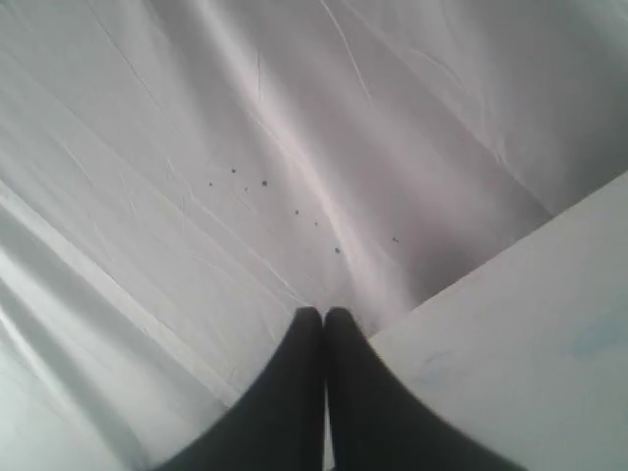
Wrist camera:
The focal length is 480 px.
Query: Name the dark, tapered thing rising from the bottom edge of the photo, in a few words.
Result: the gripper's jaws
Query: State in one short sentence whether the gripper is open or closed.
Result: The gripper is closed.
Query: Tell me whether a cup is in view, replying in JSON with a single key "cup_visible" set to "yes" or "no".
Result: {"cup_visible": "no"}
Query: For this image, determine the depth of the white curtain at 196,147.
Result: 36.7 inches
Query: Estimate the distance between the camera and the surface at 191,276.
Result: 41.2 inches
